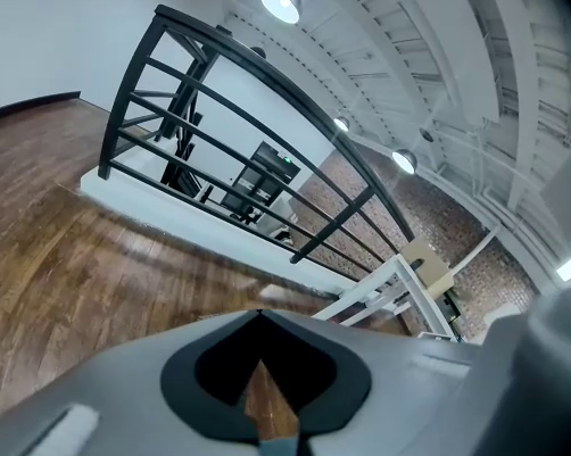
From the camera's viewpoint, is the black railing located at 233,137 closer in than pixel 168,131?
No.
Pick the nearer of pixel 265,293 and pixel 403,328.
Pixel 265,293.
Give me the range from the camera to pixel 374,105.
3.64 m.
